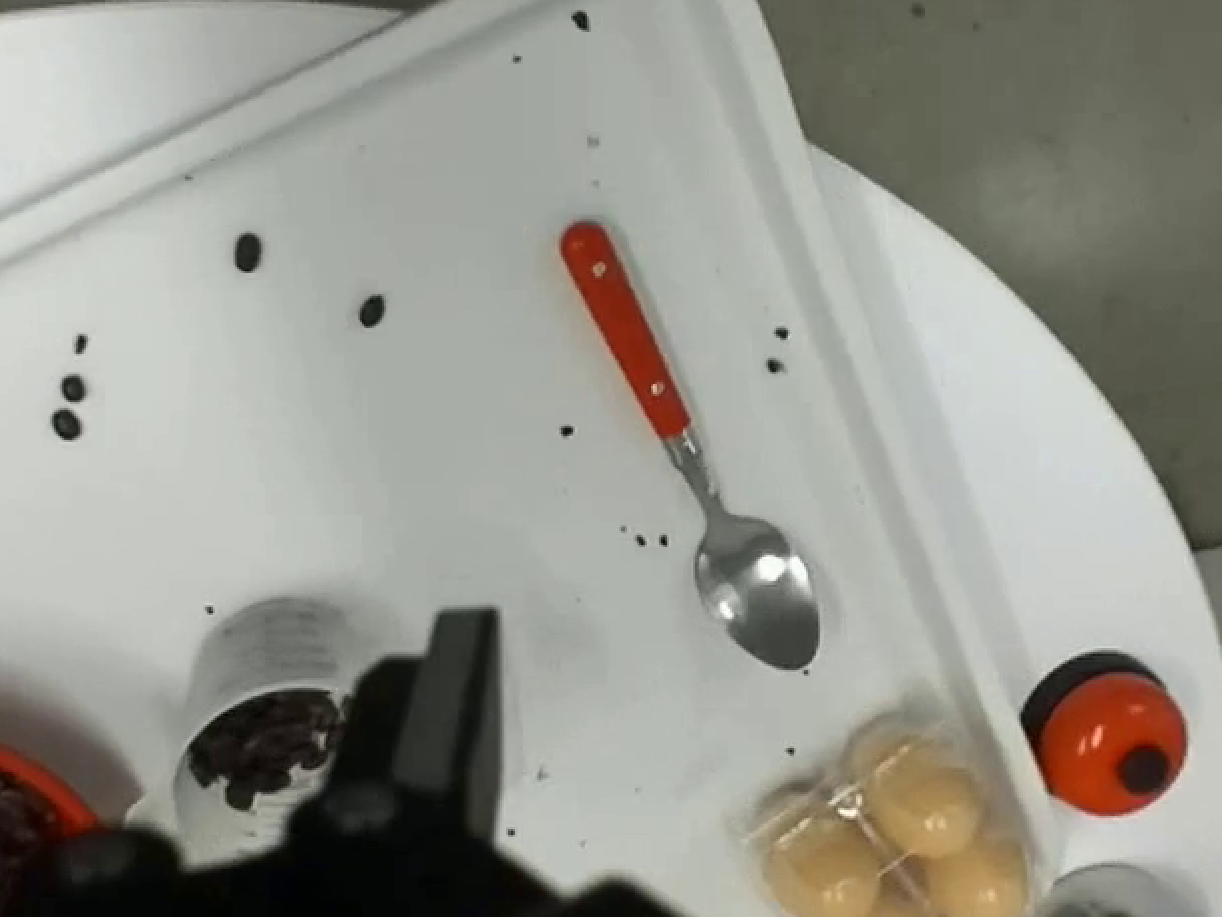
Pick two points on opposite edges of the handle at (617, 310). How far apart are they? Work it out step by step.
Physical span ≈ 9.1 cm
Endpoints: (574, 224), (680, 436)
Span in the image = √((680 - 574)² + (436 - 224)²) = 237 px
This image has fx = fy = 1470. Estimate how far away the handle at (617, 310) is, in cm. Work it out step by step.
Depth = focal length · physical span / span in the image = 1470 · 9.1 / 237 = 56.4 cm
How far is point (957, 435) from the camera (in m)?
0.62
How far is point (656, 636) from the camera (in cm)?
59.4
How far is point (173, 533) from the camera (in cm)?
52.0
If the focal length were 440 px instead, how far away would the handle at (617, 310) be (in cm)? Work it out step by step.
Depth = focal length · physical span / span in the image = 440 · 9.1 / 237 = 16.9 cm
